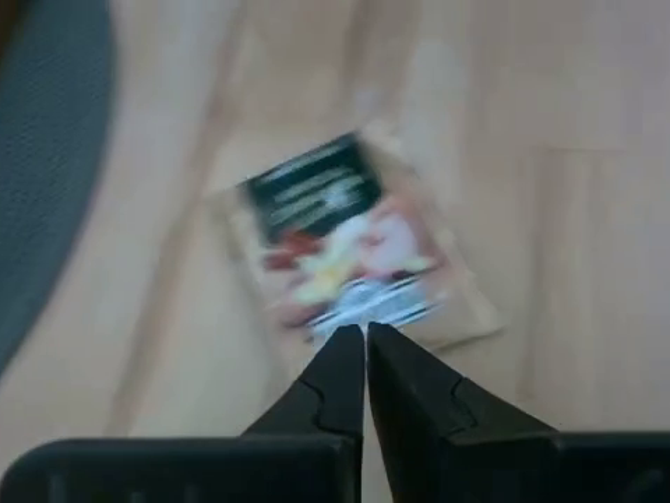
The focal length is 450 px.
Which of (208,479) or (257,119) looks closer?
(208,479)

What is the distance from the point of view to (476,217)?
5.37 inches

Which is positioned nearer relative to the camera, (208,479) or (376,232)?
(208,479)

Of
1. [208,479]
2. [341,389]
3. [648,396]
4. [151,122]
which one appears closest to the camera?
[208,479]

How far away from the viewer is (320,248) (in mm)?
141

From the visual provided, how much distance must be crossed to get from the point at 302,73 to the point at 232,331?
0.308 ft

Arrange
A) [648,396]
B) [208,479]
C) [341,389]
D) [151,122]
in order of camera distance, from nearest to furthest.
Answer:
[208,479], [341,389], [648,396], [151,122]

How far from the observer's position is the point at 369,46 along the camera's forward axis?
161 mm

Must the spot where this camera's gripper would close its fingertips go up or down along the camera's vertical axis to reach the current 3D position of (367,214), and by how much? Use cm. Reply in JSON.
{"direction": "up", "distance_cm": 3.2}

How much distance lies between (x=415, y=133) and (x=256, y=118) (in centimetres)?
5.6

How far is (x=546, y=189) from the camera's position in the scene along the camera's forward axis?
0.136 meters

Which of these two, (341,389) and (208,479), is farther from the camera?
(341,389)

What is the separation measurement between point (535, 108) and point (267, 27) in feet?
0.331

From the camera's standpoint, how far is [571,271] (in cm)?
12.7

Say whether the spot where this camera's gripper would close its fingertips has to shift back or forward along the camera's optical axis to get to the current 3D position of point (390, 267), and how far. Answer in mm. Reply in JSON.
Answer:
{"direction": "forward", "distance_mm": 26}

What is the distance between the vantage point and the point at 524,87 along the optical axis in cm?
14.7

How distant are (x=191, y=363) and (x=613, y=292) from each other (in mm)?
122

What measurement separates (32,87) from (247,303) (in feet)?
0.444

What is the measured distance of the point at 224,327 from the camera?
13.8cm

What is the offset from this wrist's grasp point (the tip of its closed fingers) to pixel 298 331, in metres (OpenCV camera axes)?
(-0.017, 0.004, 0.025)

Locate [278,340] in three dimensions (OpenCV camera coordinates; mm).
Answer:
(-17, 27, 135)

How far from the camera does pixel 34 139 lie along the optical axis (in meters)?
0.173

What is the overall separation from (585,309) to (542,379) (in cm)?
2.2

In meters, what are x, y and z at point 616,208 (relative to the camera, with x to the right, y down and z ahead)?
(0.080, -0.012, 0.131)

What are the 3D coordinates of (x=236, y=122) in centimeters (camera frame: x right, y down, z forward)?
(-3.5, -4.6, 16.0)

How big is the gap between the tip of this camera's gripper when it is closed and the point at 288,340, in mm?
32

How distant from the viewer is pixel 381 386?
0.292ft
